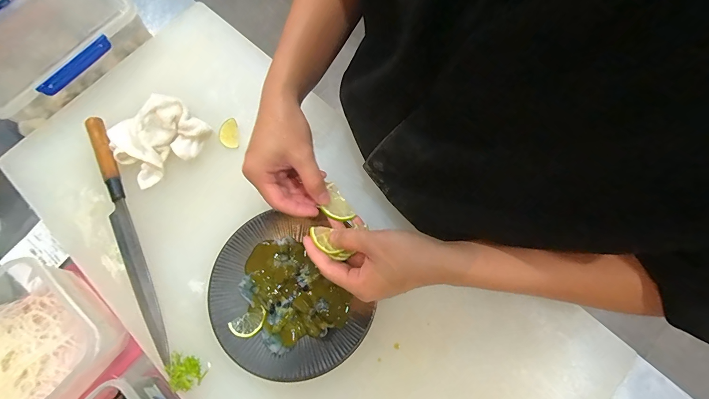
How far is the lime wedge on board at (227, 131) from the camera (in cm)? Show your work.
Edge pixels: (230, 117), (230, 148)
True size across the line of sight ≈ 4.5 cm
Apparent size = 148 - 117 = 31 px
Focal length ≈ 320 px
Distance from the camera = focal length · true size / apparent size = 320 · 4.5 / 31 = 46.5 cm
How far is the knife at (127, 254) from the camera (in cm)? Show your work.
Edge pixels: (91, 117), (165, 364)
True size across the line of sight ≈ 34.2 cm
Apparent size = √((165 - 91)² + (364 - 117)²) = 258 px
Distance from the camera = focal length · true size / apparent size = 320 · 34.2 / 258 = 42.4 cm
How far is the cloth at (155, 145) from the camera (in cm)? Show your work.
Edge pixels: (119, 164), (187, 108)
True size across the line of sight ≈ 12.3 cm
Apparent size = √((187 - 119)² + (164 - 108)²) = 88 px
Distance from the camera = focal length · true size / apparent size = 320 · 12.3 / 88 = 44.7 cm
